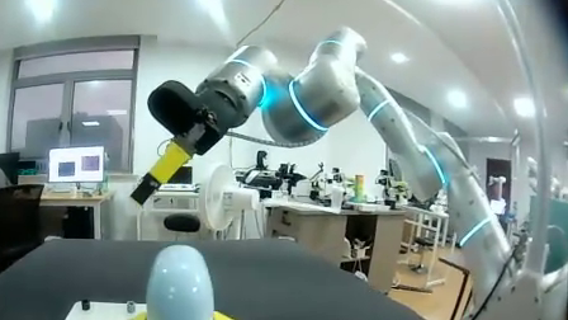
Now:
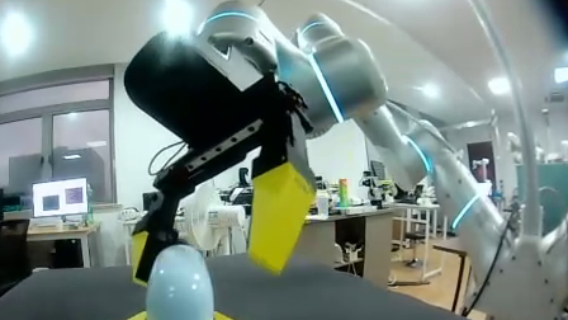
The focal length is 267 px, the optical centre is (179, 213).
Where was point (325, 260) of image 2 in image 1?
[332, 256]
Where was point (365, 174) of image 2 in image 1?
[382, 173]
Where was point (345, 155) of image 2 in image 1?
[365, 147]
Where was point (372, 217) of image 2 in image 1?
[384, 217]
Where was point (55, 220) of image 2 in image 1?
[69, 186]
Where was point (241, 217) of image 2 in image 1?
[255, 201]
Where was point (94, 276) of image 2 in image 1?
[103, 250]
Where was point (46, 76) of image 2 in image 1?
[70, 43]
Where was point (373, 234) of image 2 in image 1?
[383, 233]
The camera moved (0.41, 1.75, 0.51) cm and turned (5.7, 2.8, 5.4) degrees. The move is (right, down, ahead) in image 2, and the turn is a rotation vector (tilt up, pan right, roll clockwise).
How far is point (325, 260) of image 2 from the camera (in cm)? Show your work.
Same point in image 1: (332, 256)
Lens distortion: too large to triangulate
Depth: about 149.5 cm
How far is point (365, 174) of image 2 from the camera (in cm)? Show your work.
Same point in image 1: (382, 173)
Lens distortion: too large to triangulate
Depth: about 160.0 cm
